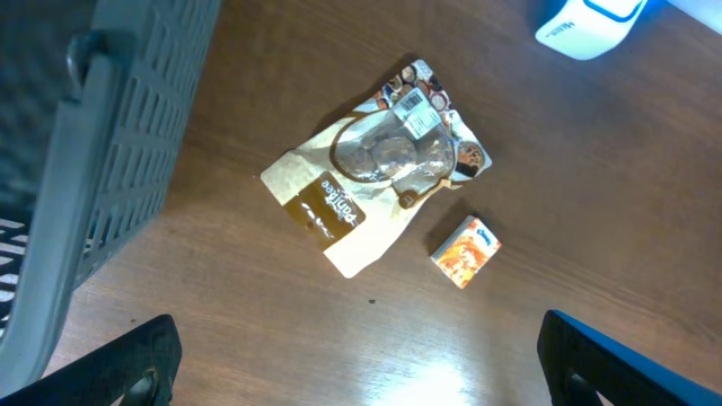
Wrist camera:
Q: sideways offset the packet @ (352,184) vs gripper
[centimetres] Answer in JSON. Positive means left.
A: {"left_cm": 1.2}
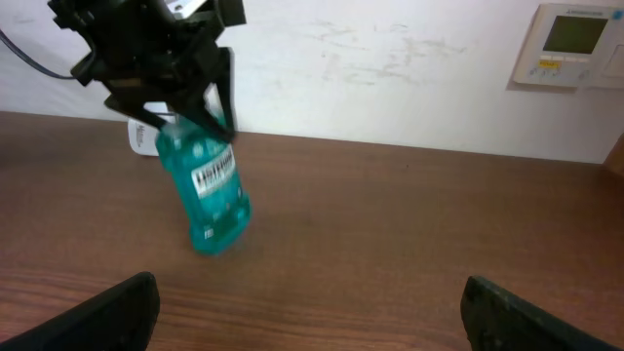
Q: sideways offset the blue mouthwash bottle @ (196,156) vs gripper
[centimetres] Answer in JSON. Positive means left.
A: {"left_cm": 9.6}
